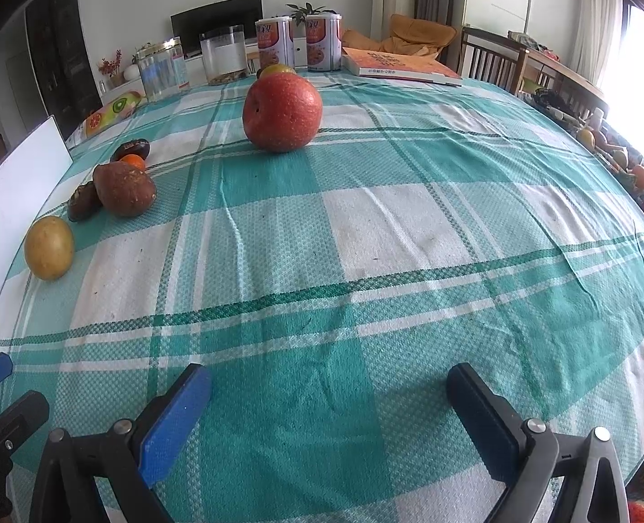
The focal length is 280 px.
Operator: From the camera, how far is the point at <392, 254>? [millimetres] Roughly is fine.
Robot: 145
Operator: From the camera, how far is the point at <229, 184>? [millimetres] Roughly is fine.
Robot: 194
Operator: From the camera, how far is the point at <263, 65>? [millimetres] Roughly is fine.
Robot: 407
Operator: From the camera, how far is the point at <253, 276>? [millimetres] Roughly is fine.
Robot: 138
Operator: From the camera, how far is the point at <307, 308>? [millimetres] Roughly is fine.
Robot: 125
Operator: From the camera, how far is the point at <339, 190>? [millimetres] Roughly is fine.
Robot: 182
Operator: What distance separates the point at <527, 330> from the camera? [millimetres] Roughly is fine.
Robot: 112
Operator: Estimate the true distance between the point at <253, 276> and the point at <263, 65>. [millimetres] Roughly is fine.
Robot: 461
